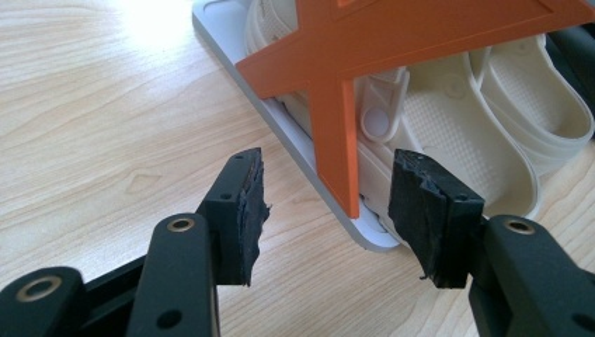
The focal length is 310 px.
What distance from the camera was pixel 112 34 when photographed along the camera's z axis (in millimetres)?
236

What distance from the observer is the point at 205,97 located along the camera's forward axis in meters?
0.229

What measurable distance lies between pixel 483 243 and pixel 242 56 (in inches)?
8.65

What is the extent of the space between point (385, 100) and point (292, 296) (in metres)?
0.122

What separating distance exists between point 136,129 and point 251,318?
0.141m

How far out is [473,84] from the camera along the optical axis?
193 mm

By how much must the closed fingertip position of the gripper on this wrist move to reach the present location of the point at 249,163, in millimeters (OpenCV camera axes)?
(-25, -4, -13)

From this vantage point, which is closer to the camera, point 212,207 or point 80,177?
point 212,207

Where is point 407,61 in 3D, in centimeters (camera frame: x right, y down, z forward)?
(4.2, -4.1, 11.5)

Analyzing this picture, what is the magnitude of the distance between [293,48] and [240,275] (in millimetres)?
128

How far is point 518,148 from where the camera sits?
18.3cm

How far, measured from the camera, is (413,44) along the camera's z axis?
0.111 m

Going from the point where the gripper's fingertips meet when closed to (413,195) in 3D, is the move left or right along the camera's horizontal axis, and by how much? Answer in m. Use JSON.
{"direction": "right", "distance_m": 0.025}

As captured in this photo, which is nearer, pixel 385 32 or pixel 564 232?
pixel 385 32

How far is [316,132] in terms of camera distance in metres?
0.184

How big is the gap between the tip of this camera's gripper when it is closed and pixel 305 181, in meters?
0.104

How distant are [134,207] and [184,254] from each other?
13.8 centimetres

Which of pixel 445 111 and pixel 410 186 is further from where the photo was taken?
pixel 445 111

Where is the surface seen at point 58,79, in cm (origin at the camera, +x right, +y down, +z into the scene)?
(-16.4, -6.1, 20.7)

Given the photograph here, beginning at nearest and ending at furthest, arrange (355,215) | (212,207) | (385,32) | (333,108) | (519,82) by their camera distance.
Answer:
(212,207)
(385,32)
(333,108)
(355,215)
(519,82)

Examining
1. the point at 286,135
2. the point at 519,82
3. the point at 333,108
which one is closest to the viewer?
the point at 333,108

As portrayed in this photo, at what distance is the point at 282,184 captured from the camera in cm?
21.0

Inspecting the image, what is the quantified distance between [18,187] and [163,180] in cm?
7.6

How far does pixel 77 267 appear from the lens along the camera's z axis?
0.521 ft

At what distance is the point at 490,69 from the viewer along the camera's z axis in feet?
0.691

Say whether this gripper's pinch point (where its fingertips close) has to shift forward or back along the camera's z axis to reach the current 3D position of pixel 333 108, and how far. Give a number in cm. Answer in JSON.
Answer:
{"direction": "forward", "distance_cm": 5.0}

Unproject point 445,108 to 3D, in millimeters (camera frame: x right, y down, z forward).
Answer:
(102, -41, 209)
